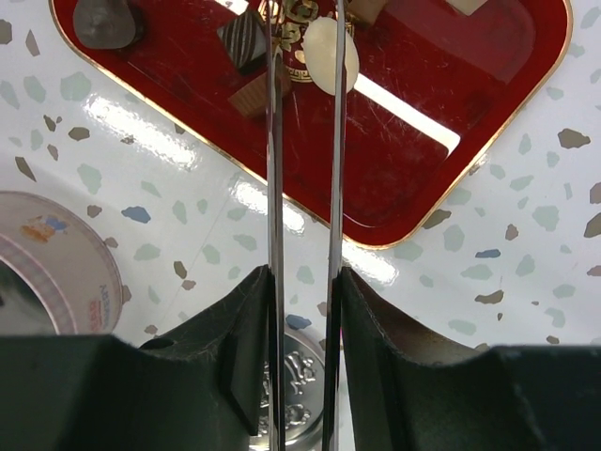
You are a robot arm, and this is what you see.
The photo places the red tray at pixel (442, 188) at a depth of 0.216 m.
The photo places the chocolate at pixel (247, 39) at a depth of 0.195 m.
The photo places the surface at (373, 33) at a depth of 0.205 m.
The photo places the surface at (157, 91) at a depth of 0.213 m.
The photo places the surface at (319, 222) at a depth of 0.225 m.
The photo places the surface at (456, 290) at a depth of 0.256 m.
The chocolate at pixel (247, 39) and the surface at (456, 290) are 0.207 m apart.
